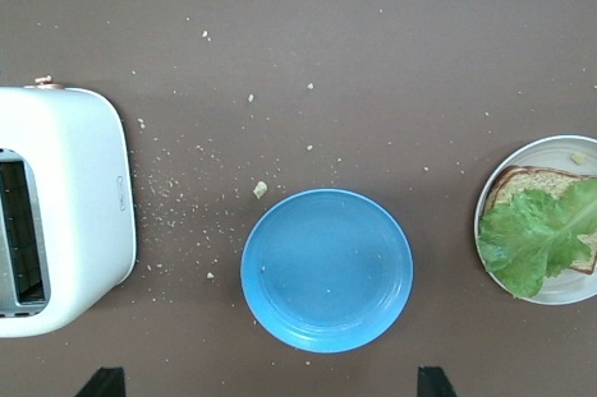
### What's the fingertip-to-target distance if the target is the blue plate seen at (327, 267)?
I estimate 42.5 centimeters.

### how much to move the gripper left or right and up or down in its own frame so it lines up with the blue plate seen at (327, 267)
The gripper should go 3.7 centimeters right and 6.5 centimeters down.

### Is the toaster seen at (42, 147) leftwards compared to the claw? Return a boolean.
True

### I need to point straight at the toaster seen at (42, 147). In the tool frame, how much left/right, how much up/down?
The sideways and vertical offset from the gripper's axis to the toaster seen at (42, 147) is 20.8 centimeters left and 7.6 centimeters up.

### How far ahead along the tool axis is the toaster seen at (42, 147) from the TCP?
25.4 centimeters forward.

